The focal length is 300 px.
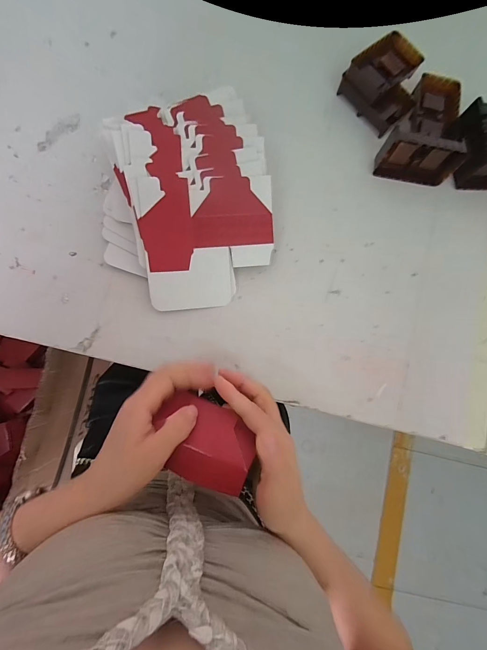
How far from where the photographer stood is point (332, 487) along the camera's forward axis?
3.402 ft

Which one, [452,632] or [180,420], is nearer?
[180,420]

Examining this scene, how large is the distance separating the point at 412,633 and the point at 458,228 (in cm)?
134.4

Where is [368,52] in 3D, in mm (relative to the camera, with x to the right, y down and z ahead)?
(167, -364, 406)

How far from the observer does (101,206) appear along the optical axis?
14.49 inches

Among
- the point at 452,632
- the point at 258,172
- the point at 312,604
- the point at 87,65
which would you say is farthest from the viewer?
the point at 452,632

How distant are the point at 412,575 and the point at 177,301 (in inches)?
52.14

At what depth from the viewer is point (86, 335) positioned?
1.151 ft

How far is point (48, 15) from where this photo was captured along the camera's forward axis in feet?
1.32

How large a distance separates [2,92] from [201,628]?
58.0cm

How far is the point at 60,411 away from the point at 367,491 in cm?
100.0

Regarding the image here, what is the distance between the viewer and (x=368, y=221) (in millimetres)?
402

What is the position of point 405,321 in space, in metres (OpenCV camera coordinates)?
(0.206, -0.005, 0.385)

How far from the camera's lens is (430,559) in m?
1.07

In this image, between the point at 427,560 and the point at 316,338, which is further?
the point at 427,560

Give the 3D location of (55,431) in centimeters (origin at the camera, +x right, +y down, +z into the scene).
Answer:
(-43.3, 24.6, 69.9)

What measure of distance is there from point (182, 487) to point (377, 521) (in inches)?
40.23

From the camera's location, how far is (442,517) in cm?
108.1

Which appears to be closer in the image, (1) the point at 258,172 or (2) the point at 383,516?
(1) the point at 258,172

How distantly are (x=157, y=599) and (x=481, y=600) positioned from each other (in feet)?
4.79

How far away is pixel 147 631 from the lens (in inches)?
6.54

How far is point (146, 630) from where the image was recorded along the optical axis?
0.17 meters

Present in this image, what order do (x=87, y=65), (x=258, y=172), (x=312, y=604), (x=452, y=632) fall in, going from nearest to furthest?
(x=312, y=604), (x=258, y=172), (x=87, y=65), (x=452, y=632)
